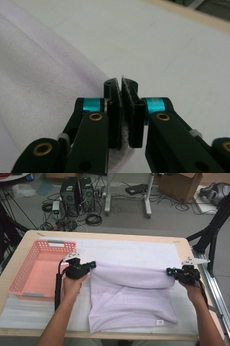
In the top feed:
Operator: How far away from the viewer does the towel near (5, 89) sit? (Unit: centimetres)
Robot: 16.2cm.
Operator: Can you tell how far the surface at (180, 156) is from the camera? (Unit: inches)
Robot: 2.0in.
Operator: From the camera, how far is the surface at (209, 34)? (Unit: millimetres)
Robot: 274mm.
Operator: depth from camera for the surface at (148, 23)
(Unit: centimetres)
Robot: 29.1cm.
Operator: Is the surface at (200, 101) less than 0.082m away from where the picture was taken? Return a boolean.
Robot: False
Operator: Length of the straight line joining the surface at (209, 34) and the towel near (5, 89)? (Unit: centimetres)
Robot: 31.4cm.
